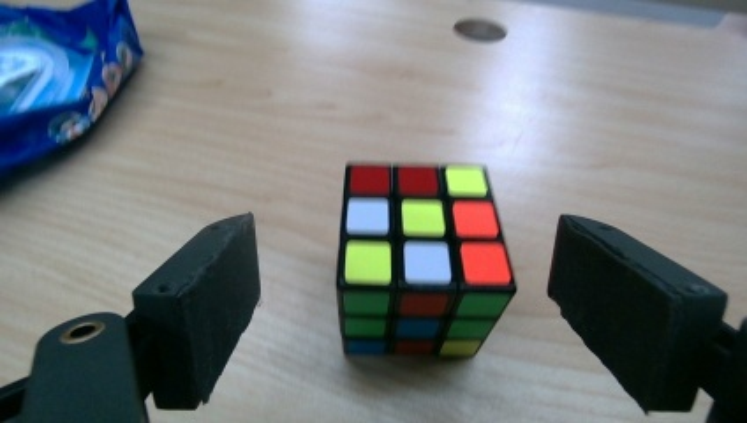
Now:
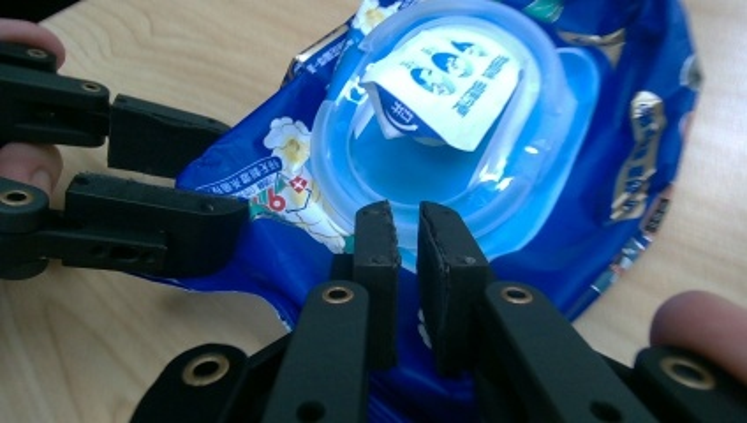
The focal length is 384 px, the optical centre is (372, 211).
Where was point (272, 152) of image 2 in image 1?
out of view
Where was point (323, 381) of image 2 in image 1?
on the gripper
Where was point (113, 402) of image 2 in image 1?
out of view
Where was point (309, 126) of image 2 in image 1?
out of view
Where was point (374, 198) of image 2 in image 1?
out of view
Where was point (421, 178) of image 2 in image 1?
out of view
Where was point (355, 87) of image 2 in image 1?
out of view
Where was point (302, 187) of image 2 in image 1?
out of view
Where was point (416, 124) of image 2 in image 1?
out of view
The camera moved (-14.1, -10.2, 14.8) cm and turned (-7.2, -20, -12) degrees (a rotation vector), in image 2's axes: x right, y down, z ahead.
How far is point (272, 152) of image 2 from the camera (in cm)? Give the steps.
Same point in image 1: out of view, so can't triangulate
Estimated depth ≈ 11.6 cm
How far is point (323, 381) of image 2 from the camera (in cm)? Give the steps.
Same point in image 1: it moves with the camera, so can't triangulate
Estimated depth ≈ 4.8 cm
